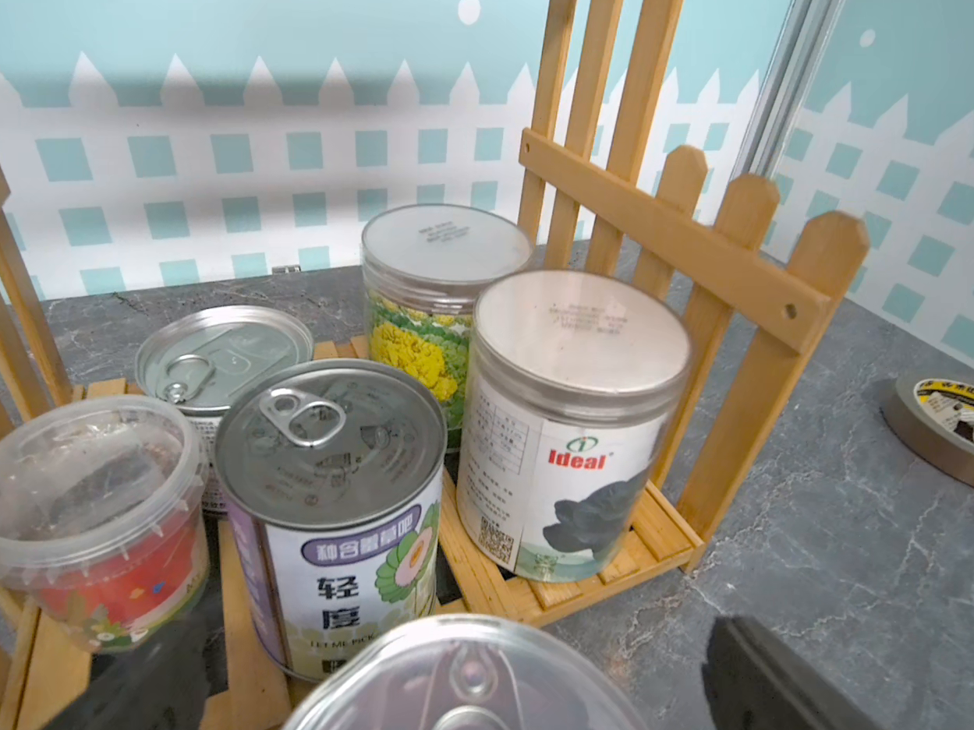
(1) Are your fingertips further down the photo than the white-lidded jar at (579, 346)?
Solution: yep
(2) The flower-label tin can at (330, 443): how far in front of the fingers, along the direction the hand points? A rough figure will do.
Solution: 8cm
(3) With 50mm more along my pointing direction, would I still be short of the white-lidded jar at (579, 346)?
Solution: yep
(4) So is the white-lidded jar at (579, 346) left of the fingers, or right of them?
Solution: right
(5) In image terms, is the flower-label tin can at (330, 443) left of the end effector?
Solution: yep
